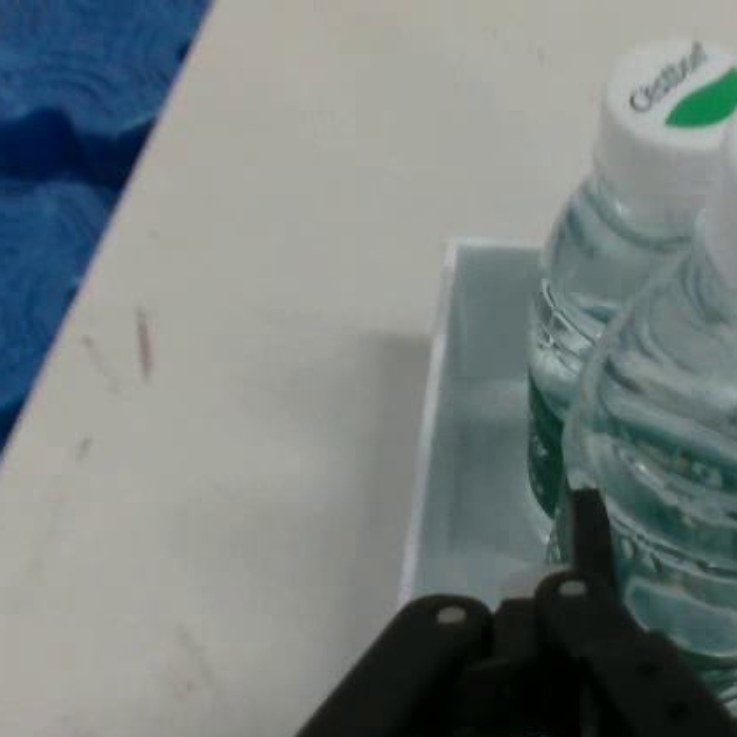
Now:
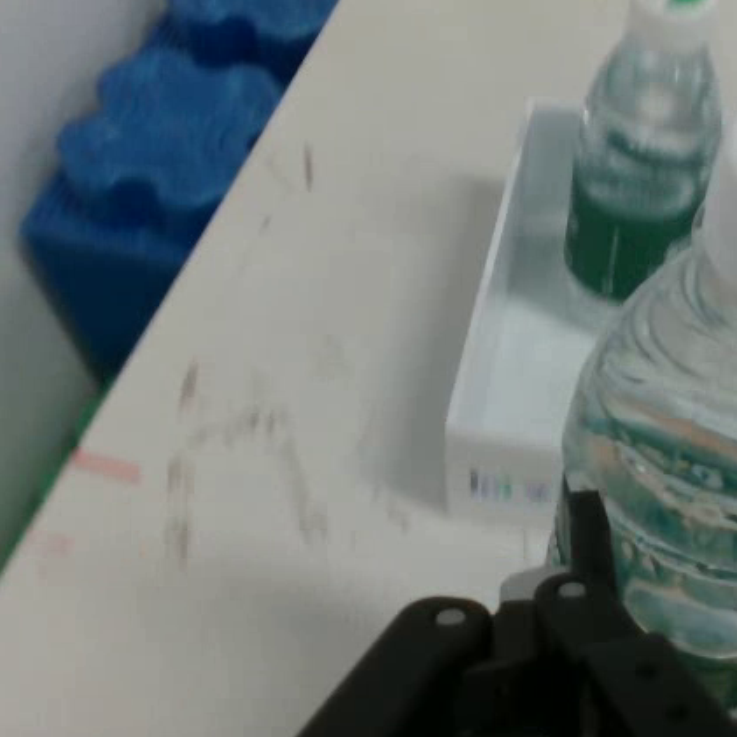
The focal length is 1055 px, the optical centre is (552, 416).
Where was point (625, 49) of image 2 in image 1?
[607, 216]
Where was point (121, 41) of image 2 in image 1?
out of view
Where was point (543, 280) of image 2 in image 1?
[502, 492]
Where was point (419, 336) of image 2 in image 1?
[324, 608]
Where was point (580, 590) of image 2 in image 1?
on the gripper
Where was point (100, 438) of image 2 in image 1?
out of view
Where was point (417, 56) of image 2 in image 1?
[294, 153]
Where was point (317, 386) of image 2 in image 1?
[171, 719]
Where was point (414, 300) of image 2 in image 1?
[313, 545]
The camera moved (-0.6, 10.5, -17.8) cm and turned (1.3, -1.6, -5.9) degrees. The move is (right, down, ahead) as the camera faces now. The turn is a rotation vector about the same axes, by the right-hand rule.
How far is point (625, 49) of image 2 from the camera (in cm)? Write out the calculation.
In image 1: (607, 216)
Lens distortion: small
Without the rotation = (607, 216) rotated by (-1.3, 1.6, 5.9) degrees = (655, 248)
Disparity in y = 248 - 49 = 199 px
Pixels from centre = 248 - 416 = -168 px
Depth = (focal length × move down - pixels from centre × move ahead) / disparity = (1055 × 10.5 - (-168) × (-17.8)) / 199 = (11077.5 - 2990.4) / 199 = 8087.1 / 199 = 40.6 cm
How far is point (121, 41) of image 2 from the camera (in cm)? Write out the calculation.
In image 1: out of view, so can't triangulate
Depth by eye ≈ 69.2 cm
